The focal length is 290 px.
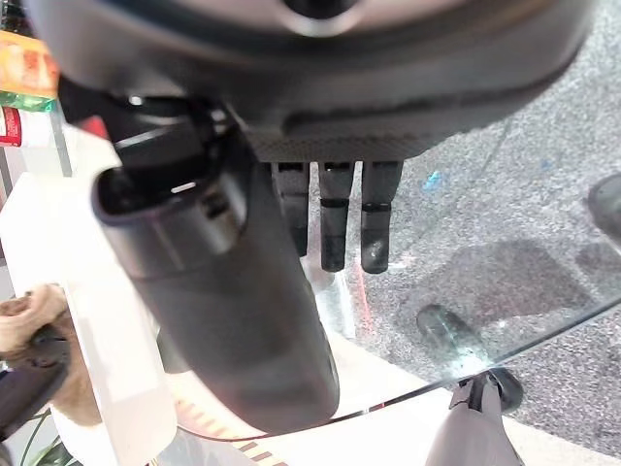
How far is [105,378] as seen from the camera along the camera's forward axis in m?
0.304

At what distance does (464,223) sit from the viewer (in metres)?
0.542

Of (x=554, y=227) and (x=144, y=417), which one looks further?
(x=554, y=227)

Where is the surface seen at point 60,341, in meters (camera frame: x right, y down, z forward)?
(-0.276, 0.114, 0.328)

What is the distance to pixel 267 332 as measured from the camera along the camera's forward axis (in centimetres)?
7.8

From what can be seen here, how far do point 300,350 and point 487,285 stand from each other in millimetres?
567

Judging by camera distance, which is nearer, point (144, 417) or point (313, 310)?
point (313, 310)

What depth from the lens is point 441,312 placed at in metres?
0.592

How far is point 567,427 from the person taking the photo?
0.508 m

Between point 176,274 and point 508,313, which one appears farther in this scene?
point 508,313

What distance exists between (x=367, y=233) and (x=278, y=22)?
97 mm

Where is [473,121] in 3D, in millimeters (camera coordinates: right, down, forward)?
(31, -22, 56)

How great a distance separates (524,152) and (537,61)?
565 millimetres

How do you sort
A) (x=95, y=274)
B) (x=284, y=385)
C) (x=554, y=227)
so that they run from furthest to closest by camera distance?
(x=554, y=227) > (x=95, y=274) > (x=284, y=385)

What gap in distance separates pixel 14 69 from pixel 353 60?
19.57 inches

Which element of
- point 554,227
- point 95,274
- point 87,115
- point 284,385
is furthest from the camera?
point 554,227

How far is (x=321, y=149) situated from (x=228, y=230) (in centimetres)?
2.8

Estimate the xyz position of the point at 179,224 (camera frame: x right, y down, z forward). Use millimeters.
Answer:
(-25, -3, 58)

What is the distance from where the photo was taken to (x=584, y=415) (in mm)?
491

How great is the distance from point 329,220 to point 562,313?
1.844ft

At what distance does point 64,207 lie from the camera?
311mm

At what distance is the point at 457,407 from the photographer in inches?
17.31

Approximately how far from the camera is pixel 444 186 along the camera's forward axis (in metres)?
0.552
